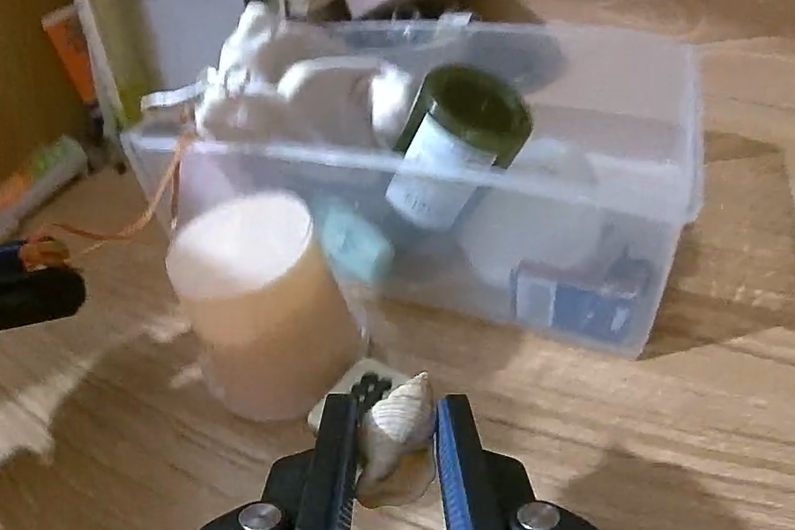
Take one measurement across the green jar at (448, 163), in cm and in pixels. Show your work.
Real size ≈ 6.1 cm
Edge pixels: (417, 227), (492, 76)
Size in the image = √((492 - 417)² + (227 - 76)²) = 169 px
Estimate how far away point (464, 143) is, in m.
0.169
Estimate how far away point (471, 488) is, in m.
0.084
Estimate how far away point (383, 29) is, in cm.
31.7
